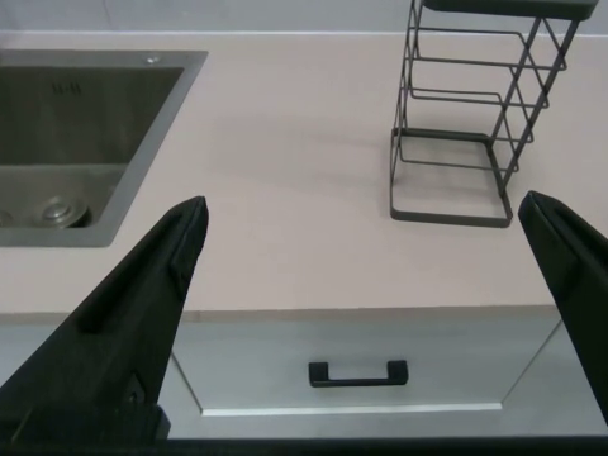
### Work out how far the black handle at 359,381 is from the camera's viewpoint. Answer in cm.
It's roughly 39.4 cm from the lens.

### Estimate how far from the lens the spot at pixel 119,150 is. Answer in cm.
I'd say 70.9 cm.

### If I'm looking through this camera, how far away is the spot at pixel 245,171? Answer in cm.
Depth: 43.0 cm.

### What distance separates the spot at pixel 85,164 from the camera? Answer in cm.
Roughly 73.0 cm.

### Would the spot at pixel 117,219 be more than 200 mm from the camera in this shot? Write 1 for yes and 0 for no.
1

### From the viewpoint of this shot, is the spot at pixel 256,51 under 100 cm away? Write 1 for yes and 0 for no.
1

